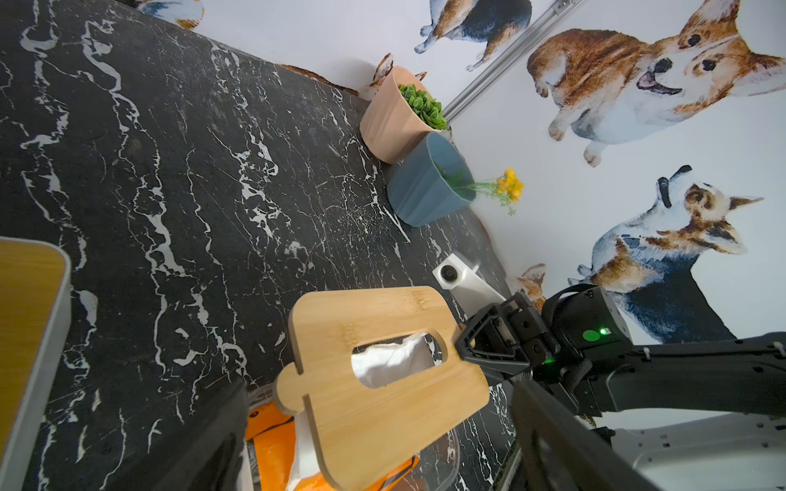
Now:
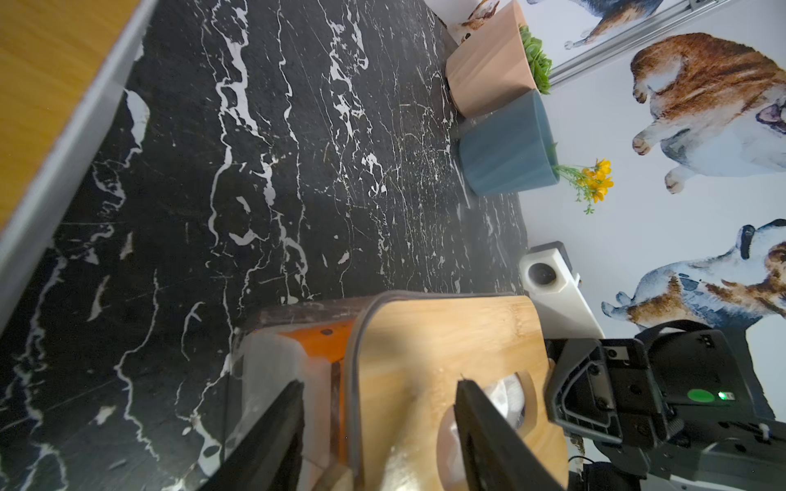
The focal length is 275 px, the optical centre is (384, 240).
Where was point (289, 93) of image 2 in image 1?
[207, 230]
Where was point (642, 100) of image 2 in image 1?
[545, 94]
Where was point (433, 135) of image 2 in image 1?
[356, 195]
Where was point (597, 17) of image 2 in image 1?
[483, 42]
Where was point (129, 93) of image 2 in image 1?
[81, 293]
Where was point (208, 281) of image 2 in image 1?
[162, 402]
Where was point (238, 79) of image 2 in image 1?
[162, 240]
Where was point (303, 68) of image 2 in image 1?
[217, 204]
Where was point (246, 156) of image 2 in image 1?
[178, 295]
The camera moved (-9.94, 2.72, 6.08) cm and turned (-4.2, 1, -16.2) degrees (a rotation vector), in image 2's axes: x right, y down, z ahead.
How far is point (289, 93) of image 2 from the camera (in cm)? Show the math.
Same point in image 1: (207, 230)
Lens distortion: small, but non-square pixels can throw off triangulation
Depth by eye ≈ 21.6 cm
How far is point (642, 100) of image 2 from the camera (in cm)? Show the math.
Same point in image 1: (545, 94)
Lens distortion: small, but non-square pixels can throw off triangulation
Depth by eye ≈ 61.3 cm
